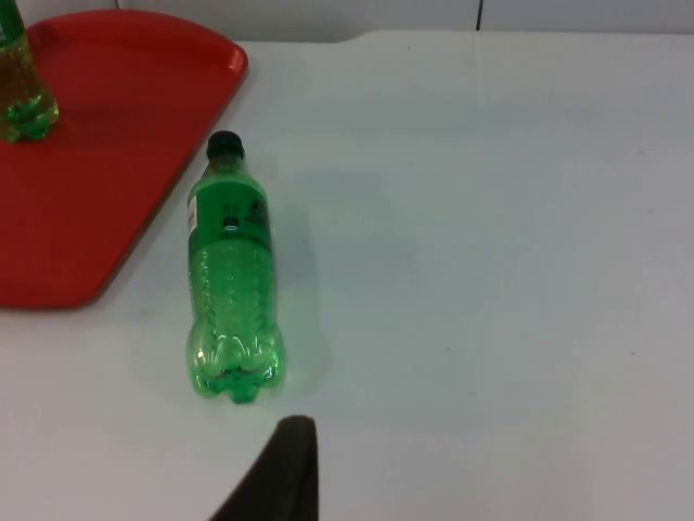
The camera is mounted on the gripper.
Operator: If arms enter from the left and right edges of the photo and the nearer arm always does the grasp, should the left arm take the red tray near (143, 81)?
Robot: Yes.
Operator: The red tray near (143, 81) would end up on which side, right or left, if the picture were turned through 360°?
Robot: Left.
